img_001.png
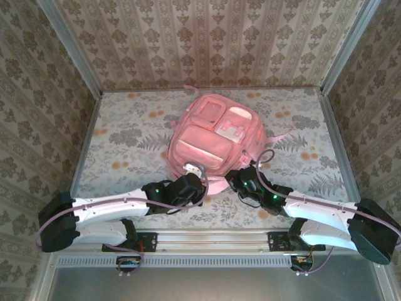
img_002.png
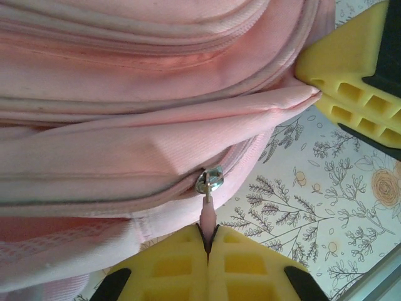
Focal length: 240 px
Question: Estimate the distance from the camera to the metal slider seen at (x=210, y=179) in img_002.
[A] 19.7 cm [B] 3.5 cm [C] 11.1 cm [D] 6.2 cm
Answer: [C] 11.1 cm

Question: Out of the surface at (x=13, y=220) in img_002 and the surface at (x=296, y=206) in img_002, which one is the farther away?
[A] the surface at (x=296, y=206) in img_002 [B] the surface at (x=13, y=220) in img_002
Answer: [A] the surface at (x=296, y=206) in img_002

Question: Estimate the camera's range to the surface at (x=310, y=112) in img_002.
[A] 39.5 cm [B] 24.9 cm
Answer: [B] 24.9 cm

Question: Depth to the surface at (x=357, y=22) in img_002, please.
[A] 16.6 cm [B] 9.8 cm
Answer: [B] 9.8 cm

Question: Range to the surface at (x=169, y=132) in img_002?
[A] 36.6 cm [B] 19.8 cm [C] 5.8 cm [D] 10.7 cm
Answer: [D] 10.7 cm

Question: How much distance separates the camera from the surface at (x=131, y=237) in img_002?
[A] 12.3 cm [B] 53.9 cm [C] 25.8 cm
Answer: [A] 12.3 cm

